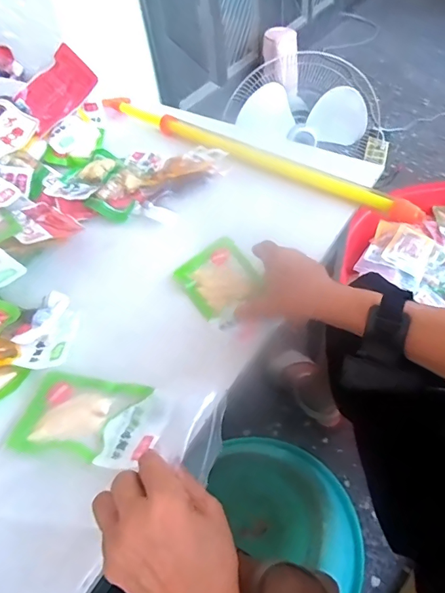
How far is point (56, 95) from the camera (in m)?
0.687
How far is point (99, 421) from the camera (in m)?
0.405
